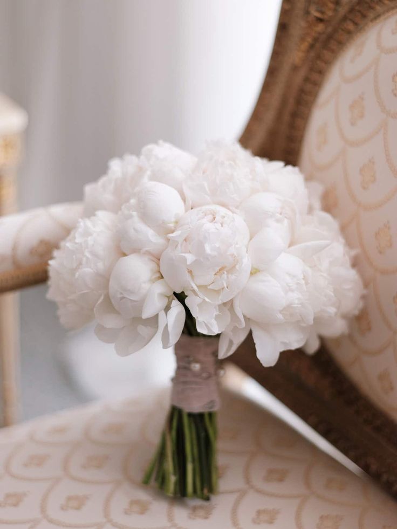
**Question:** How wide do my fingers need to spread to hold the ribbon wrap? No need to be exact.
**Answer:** About 39 mm

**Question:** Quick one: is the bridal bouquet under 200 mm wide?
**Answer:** No

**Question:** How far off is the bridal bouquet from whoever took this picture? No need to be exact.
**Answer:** About 813 mm

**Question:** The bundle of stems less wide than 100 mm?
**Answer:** Yes

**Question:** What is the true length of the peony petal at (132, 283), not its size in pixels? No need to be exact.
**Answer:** About 53 mm

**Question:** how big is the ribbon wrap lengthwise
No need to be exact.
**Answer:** About 71 mm

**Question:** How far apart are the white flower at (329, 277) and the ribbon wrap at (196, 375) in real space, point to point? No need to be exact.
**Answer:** About 163 mm

